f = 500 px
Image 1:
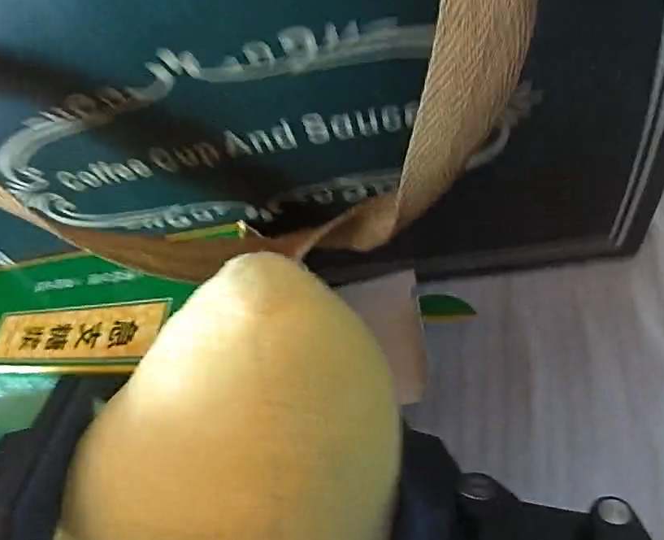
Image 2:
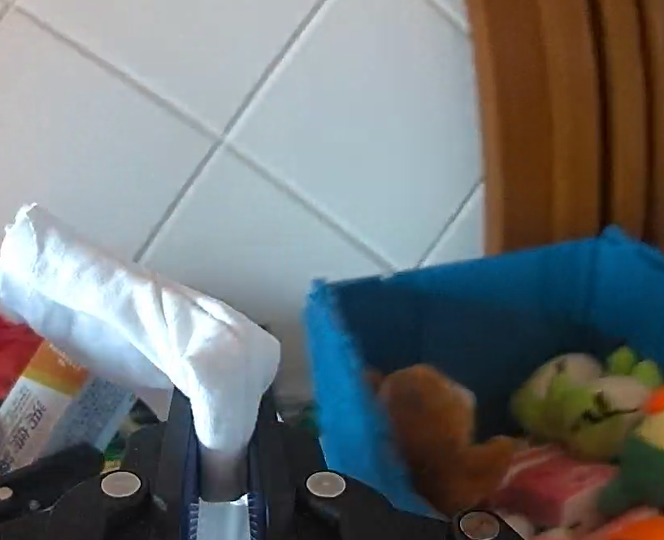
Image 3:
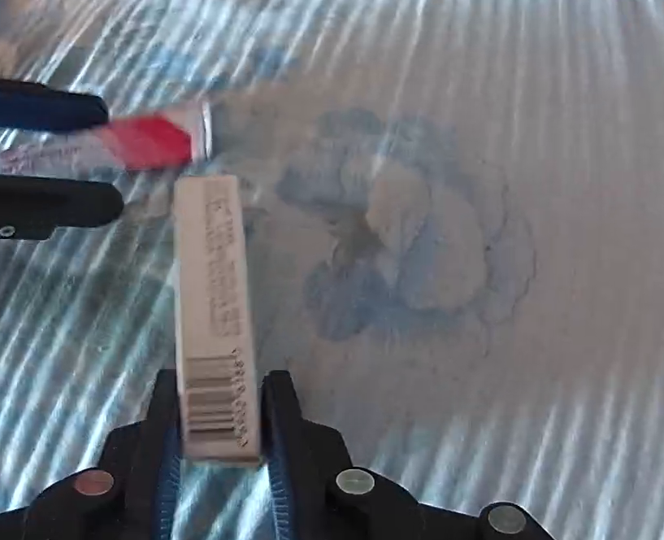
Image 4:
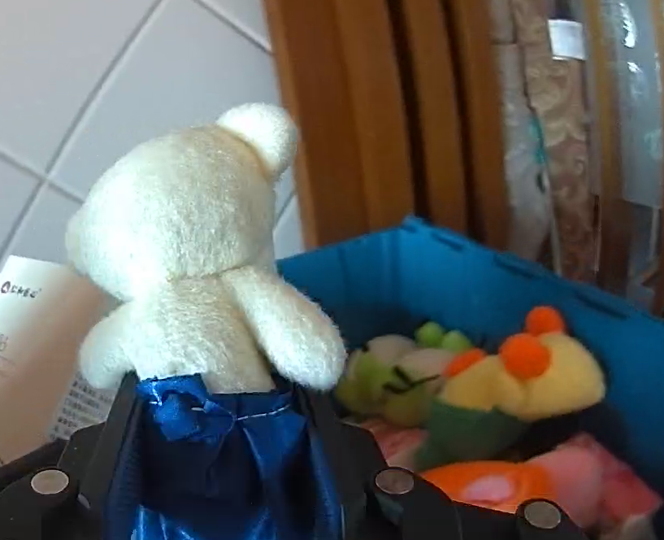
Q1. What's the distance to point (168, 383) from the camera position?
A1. about 9.6 cm

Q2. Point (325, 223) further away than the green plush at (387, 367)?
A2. yes

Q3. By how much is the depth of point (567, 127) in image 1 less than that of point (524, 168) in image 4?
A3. 96.5 cm

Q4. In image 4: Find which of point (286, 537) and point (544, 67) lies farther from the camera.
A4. point (544, 67)

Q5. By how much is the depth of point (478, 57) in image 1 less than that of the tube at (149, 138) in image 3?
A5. 6.6 cm

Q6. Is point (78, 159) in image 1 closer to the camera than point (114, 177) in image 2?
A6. yes

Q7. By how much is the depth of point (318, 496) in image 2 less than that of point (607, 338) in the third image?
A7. 4.9 cm

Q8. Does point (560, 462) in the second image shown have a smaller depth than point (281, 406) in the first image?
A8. no

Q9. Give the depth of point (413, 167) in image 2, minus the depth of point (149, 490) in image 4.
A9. 75.7 cm

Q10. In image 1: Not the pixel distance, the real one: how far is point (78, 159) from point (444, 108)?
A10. about 10.2 cm

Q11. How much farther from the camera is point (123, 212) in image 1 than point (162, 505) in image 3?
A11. 7.9 cm

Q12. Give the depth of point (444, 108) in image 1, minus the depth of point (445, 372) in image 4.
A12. -38.7 cm

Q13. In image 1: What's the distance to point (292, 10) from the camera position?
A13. about 9.2 cm

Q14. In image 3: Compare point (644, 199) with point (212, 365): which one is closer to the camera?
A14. point (212, 365)

